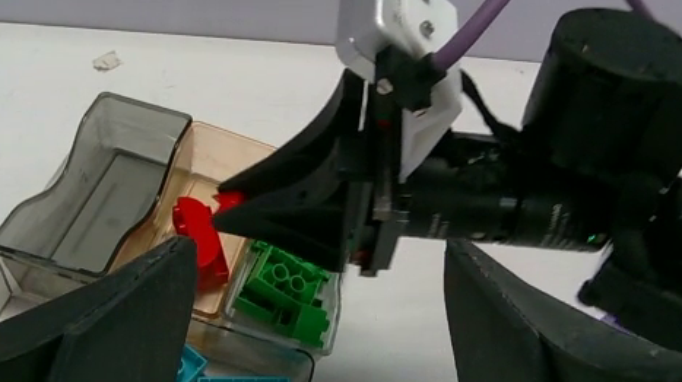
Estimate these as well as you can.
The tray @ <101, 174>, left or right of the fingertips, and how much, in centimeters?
Should be 20.3 centimeters left.
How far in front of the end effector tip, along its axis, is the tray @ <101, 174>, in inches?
Looks like 9.5 inches.
